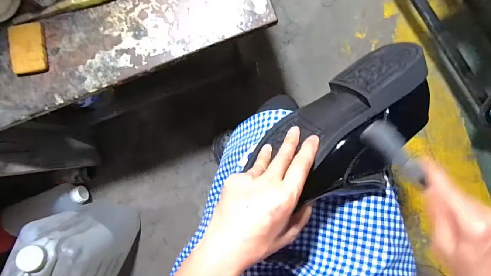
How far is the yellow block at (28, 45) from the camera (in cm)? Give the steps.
Opposite edges: (24, 23), (31, 74)
Physical size ≈ 7.7 cm
Size in the image = √((31 − 24)² + (74 − 23)²) = 51 px
Focal length ≈ 290 px
Distance = focal length × physical size / size in the image = 290 × 7.7 / 51 = 43.8 cm
